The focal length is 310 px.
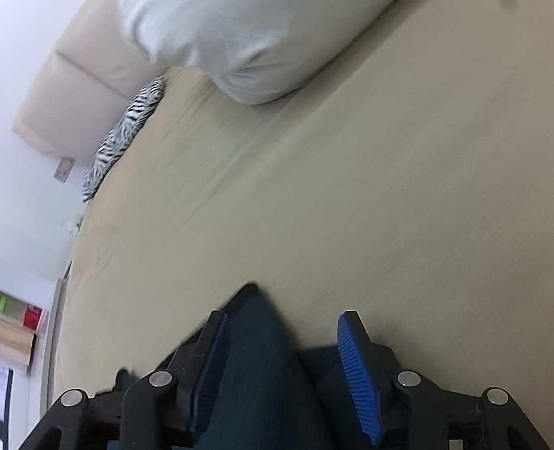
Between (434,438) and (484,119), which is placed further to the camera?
(484,119)

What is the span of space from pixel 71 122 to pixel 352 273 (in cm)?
158.0

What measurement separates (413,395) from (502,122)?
0.453 feet

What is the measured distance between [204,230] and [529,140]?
0.840 ft

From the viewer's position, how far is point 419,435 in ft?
0.173

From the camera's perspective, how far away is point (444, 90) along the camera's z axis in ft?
0.513

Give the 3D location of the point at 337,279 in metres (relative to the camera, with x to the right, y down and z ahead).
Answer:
(0.031, 0.028, 0.154)

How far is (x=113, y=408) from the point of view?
6.5 centimetres

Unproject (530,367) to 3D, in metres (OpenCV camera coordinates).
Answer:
(0.092, 0.050, 0.074)

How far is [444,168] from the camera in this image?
13.8 centimetres

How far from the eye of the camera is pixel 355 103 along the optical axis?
20.9cm

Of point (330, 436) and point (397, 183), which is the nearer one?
point (330, 436)

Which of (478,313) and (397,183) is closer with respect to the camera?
(478,313)

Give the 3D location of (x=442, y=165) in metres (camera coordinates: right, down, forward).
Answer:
(0.083, -0.031, 0.139)

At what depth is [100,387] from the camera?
303mm

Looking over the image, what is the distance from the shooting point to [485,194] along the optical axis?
116mm

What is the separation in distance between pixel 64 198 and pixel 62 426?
6.551 feet

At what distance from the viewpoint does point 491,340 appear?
8.9 cm

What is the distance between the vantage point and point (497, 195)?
112 mm

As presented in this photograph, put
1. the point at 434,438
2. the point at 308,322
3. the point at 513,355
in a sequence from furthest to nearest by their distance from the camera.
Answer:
the point at 308,322 > the point at 513,355 > the point at 434,438

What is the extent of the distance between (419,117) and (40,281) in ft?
6.847

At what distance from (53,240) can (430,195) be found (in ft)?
7.099

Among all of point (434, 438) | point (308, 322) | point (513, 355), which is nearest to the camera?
point (434, 438)
